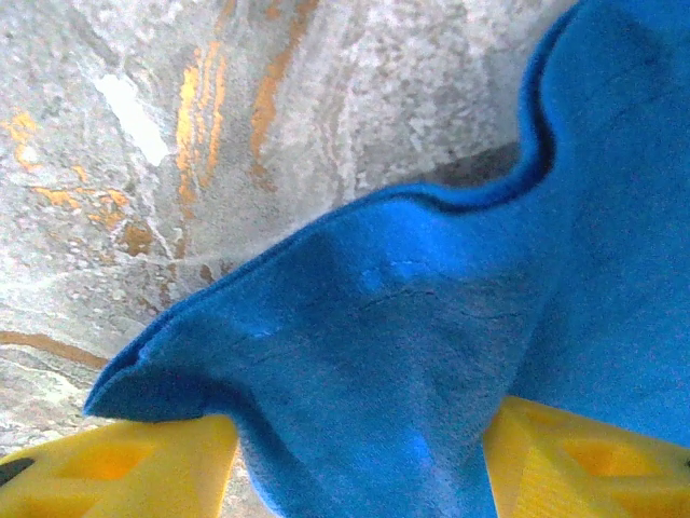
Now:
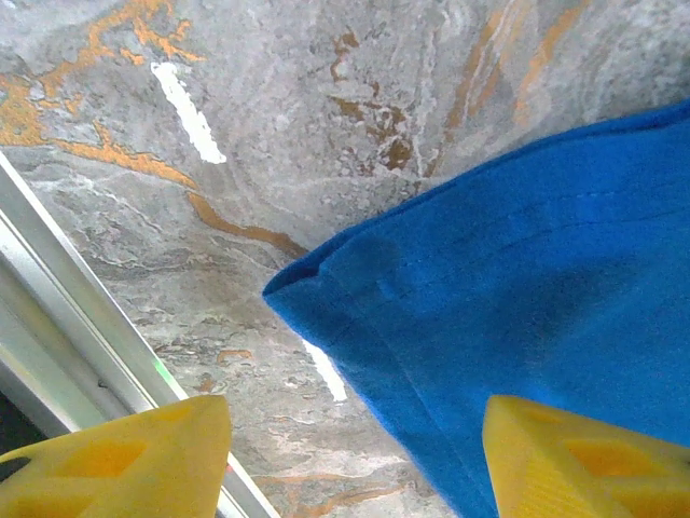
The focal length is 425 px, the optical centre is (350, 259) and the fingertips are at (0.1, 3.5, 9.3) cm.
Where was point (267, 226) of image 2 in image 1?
[19, 329]
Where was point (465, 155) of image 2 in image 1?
[215, 231]
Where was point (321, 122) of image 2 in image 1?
[31, 215]
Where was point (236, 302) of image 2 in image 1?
[19, 407]
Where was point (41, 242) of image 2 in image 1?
out of view
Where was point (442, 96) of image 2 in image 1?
[162, 171]
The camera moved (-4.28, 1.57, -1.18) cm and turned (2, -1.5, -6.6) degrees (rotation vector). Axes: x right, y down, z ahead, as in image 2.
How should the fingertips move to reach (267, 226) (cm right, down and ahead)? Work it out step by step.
In image 1: (19, 329)
Lens distortion: small
Without the rotation = (19, 329) rotated by (-2, 1.5, 6.6) degrees = (28, 305)
Disparity in x = 28 - 267 = -239 px
Pixels from centre = 28 - 350 = -322 px
Depth = (focal length * move right - pixels from centre * move ahead) / disparity = (425 * (-4.28) - (-322) * (-1.18)) / (-239) = (-1819 - 379.96) / (-239) = -2198.96 / (-239) = 9.2 cm
Right of the camera = (x - centre x) * depth / focal length = (267 - 350) * 9.2 / 425 = -1.8 cm
Down from the camera = (y - centre y) * depth / focal length = (226 - 259) * 9.2 / 425 = -0.7 cm
From the fingertips = (right, down, depth) - fingertips = (-1.8, -0.7, 9.2) - (0.1, 3.5, 9.3) = (-1.9, -4.2, -0.1) cm
Would the fingertips close on that exact spot? no
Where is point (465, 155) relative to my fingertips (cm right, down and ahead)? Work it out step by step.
In image 1: (215, 231)
Lens distortion: small
Without the rotation = (215, 231) rotated by (-2, 1.5, 6.6) degrees = (231, 231)
Disparity in x = 231 - 465 = -234 px
Pixels from centre = 231 - 350 = -119 px
Depth = (focal length * move right - pixels from centre * move ahead) / disparity = (425 * (-4.28) - (-119) * (-1.18)) / (-234) = (-1819 - 140.42) / (-234) = -1959.42 / (-234) = 8.4 cm
Right of the camera = (x - centre x) * depth / focal length = (465 - 350) * 8.4 / 425 = 2.3 cm
Down from the camera = (y - centre y) * depth / focal length = (155 - 259) * 8.4 / 425 = -2.1 cm
From the fingertips = (right, down, depth) - fingertips = (2.3, -2.1, 8.4) - (0.1, 3.5, 9.3) = (2.2, -5.6, -0.9) cm
Would the fingertips close on that exact spot? no
